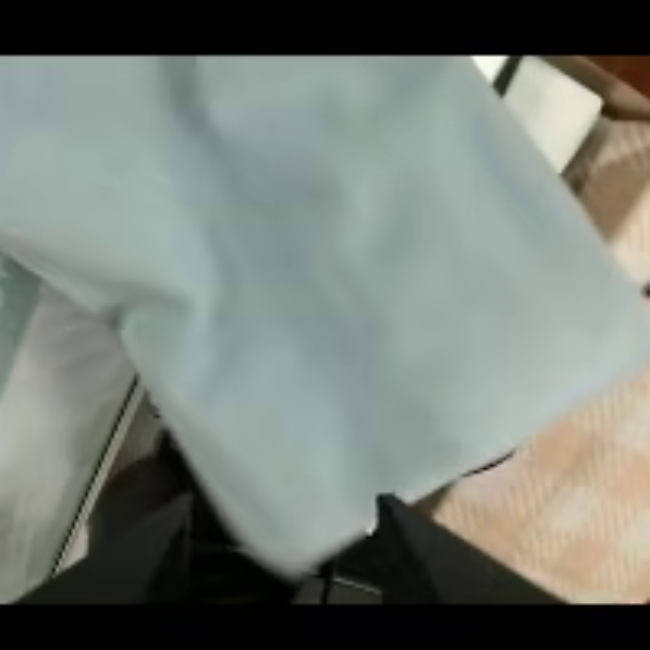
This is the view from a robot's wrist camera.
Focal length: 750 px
Input: Estimate the camera's range to the surface at (475, 553). Roughly is fine. Tell me briefly.
Output: Somewhere near 16 cm.
Input: Along the optical axis, what's the offset from the surface at (99, 563) to the surface at (115, 351)? Roughly is fine. Tell me briefly.
Output: 26 cm.
Input: Tell which is farther away: the surface at (377, 488) or the surface at (501, 579). Tell me briefly.
Output: The surface at (377, 488) is the more distant one.
Input: How far is the surface at (413, 560) from where the picture was taken? Roughly is fine. Tell me briefly.
Output: Depth: 16 cm.
Input: How far does the camera sit from the surface at (471, 569)? Roughly is fine. Tell me briefly.
Output: 14 cm from the camera.
